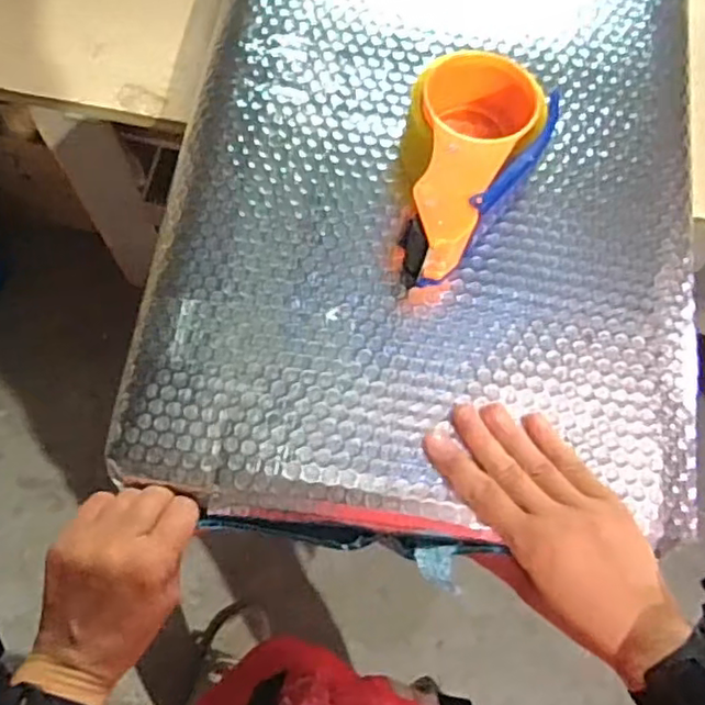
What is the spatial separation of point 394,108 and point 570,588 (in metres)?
0.35

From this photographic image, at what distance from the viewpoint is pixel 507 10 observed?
541 millimetres

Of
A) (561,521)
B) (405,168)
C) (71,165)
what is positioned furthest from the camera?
(71,165)

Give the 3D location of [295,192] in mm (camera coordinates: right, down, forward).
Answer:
(-41, -115, 488)

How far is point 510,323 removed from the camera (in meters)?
0.47

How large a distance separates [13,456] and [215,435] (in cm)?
94.8

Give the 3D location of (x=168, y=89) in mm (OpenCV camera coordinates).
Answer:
(-164, -234, 596)

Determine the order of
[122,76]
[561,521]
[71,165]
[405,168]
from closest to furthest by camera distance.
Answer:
[561,521]
[405,168]
[122,76]
[71,165]

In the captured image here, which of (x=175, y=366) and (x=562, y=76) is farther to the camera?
(x=562, y=76)

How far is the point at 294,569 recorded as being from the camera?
1.26m

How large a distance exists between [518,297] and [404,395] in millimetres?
108

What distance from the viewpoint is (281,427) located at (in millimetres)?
434

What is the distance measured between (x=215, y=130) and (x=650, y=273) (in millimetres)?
335

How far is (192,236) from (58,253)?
1.01 m

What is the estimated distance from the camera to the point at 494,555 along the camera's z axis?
43.8 centimetres

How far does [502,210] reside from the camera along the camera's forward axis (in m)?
0.49

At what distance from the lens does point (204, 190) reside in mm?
492

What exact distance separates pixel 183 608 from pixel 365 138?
3.298 feet

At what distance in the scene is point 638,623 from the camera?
0.40 metres

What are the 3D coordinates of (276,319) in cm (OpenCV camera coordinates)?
(-5.2, -2.3, 45.9)

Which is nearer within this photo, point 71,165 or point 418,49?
point 418,49

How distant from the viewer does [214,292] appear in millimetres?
465

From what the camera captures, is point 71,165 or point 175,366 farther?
point 71,165
